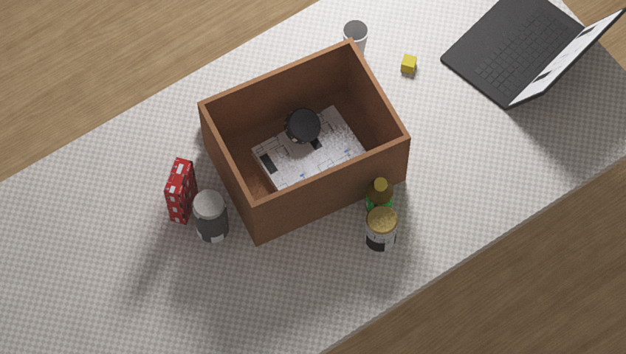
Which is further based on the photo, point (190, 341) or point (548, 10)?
point (548, 10)

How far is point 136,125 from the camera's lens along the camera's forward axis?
332.9 cm

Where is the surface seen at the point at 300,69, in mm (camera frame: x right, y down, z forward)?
(-30, -253, 3173)

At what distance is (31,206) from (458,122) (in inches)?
41.76

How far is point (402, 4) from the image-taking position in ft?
11.427

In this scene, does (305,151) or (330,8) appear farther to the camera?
(330,8)

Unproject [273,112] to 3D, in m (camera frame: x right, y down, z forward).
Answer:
(-0.097, -0.158, 3.292)

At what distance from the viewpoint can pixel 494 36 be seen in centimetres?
342.4

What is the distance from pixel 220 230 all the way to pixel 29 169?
20.22 inches

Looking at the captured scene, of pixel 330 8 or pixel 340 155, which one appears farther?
pixel 330 8

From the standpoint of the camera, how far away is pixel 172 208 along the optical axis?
10.298 feet

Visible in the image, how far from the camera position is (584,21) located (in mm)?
4228

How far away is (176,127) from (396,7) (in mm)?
653

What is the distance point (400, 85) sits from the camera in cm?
337.5

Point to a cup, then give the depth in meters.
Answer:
(356, 32), 3.375 meters

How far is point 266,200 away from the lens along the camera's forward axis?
117.85 inches

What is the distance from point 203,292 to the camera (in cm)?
313.2

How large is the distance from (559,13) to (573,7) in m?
0.830
